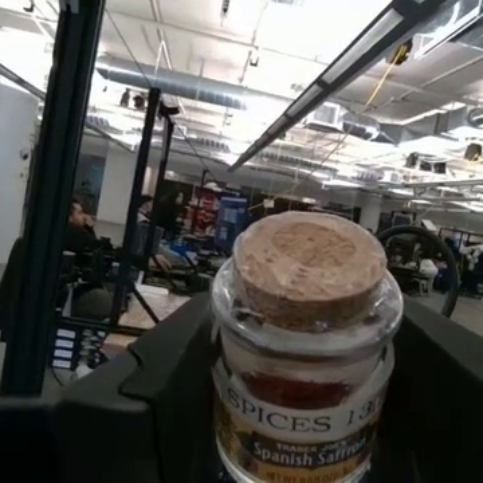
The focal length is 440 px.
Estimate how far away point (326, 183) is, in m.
5.675
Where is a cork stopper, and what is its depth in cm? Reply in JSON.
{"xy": [309, 267], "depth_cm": 8.6}
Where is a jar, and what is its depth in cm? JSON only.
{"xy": [303, 369], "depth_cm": 8.2}
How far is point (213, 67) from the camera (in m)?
4.773
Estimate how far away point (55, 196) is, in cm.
47.0
